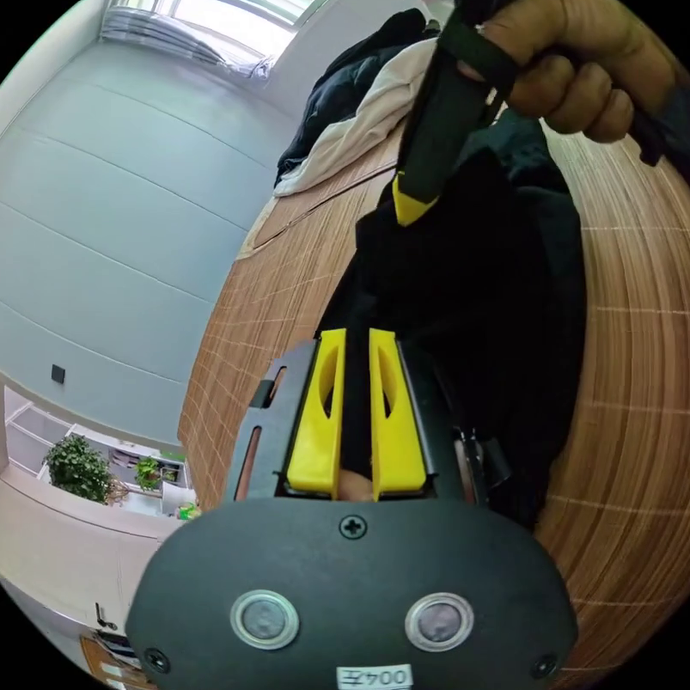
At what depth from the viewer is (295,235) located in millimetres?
605

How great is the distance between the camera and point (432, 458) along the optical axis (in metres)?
0.07

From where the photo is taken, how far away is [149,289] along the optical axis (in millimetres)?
1373

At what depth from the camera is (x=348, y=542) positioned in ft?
0.14

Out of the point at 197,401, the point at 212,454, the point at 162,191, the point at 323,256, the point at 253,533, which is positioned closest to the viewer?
the point at 253,533

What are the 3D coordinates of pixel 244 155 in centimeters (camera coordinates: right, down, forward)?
(-89.7, -164.4, 162.6)

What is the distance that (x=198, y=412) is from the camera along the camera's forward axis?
32.25 inches

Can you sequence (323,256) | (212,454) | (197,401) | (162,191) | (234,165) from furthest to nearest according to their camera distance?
(234,165)
(162,191)
(197,401)
(212,454)
(323,256)

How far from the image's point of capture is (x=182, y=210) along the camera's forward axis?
1.43m

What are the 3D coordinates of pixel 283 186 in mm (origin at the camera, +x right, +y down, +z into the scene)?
(-286, -726, 956)

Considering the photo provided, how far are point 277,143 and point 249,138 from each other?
0.932ft

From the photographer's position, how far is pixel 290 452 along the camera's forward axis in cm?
6.9

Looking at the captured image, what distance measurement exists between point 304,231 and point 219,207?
1596mm

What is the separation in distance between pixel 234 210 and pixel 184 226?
42.9 cm

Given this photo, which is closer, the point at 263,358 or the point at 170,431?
the point at 263,358

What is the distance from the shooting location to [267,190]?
1818mm

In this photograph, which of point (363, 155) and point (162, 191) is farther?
point (162, 191)

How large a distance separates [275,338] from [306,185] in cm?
58.3

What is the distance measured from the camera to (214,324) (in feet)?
3.27

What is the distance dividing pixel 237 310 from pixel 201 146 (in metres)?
1.81

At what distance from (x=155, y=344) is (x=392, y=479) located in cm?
194.6

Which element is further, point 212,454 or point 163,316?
point 163,316

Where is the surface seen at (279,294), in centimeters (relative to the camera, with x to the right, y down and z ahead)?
(-15.1, -11.6, 54.1)
